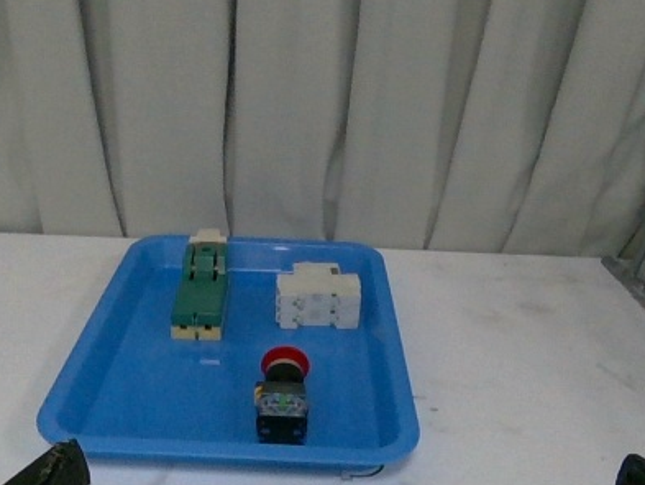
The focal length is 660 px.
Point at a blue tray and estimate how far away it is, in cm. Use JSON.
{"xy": [151, 382], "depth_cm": 53.5}
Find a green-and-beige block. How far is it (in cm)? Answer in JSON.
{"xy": [201, 285], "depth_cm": 60.9}
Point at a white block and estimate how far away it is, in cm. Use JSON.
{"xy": [319, 298], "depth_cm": 59.2}
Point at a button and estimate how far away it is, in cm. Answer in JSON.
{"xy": [284, 393], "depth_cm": 47.5}
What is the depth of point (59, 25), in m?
0.61
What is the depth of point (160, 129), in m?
0.67
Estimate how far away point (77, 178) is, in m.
0.70
